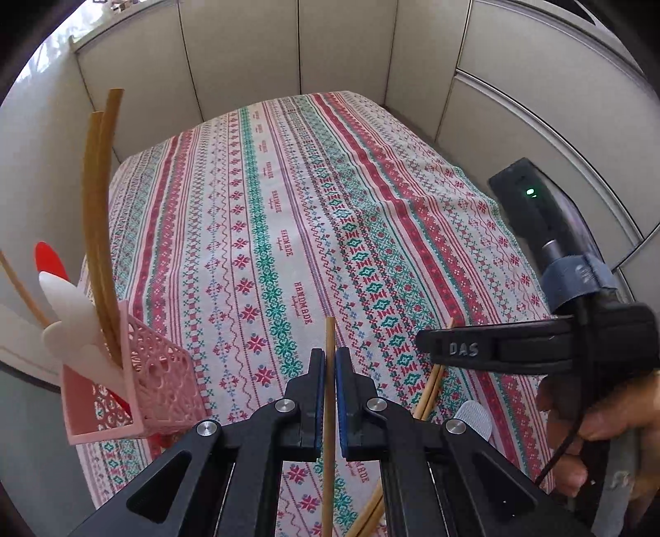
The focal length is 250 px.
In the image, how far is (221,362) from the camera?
0.201 m

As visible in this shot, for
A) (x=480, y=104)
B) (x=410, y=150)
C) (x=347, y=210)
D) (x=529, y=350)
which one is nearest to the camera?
(x=529, y=350)

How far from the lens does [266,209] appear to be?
28.8 cm

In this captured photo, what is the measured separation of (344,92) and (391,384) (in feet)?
1.969

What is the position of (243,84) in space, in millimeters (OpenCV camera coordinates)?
(-330, -769, 676)

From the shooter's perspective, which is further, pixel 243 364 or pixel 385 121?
pixel 385 121

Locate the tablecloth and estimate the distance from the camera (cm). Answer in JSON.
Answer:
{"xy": [288, 206], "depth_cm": 29.2}

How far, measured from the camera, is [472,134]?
61.5cm

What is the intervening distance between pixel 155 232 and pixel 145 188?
0.129 meters

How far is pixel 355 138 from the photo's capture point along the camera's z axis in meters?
0.364

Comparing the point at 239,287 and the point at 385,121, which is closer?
the point at 239,287

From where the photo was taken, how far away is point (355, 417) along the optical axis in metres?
0.075

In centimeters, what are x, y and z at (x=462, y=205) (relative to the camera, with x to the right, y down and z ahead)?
(17.3, -11.1, 29.0)

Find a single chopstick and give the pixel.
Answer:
[328, 413]

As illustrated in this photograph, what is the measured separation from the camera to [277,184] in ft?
1.016

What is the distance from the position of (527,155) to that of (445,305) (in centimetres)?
61.0

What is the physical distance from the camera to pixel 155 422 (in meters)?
0.104

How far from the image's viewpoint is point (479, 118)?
0.555m

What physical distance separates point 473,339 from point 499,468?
6.3cm
